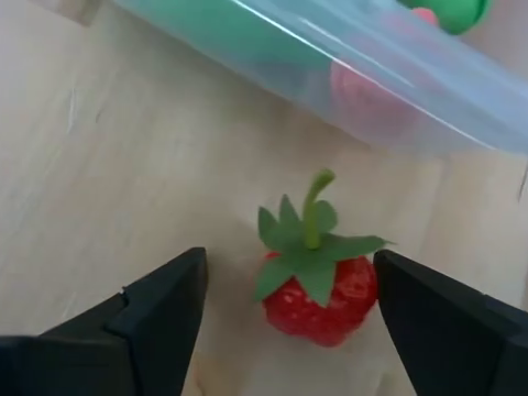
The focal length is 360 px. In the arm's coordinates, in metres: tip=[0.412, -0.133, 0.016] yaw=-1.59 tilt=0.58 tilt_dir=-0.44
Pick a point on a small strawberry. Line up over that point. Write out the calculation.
Small strawberry: pixel (317, 285)
Spot straight below the gripper: (291, 263)
Offset right in the image ~ 0.003 m
Offset up in the image ~ -0.006 m
Image right, in the arm's axes = (cos(yaw), sin(yaw)) = (cos(-1.59), sin(-1.59)) = (-0.019, -1.000)
Image up, in the arm's axes = (-sin(yaw), cos(yaw)) = (1.000, -0.019)
Move = offset right * image right + offset up * image up = 0.003 * (-0.019, -1.000) + (-0.006) * (1.000, -0.019) = (-0.006, -0.003) m
Goal = tip + move = (0.412, -0.133) + (-0.006, -0.003) = (0.406, -0.136) m
Length of the move = sqrt((-0.006)**2 + (-0.003)**2) = 0.007 m
Already lined up (within 0.02 m)? 0.007 < 0.02, so yes
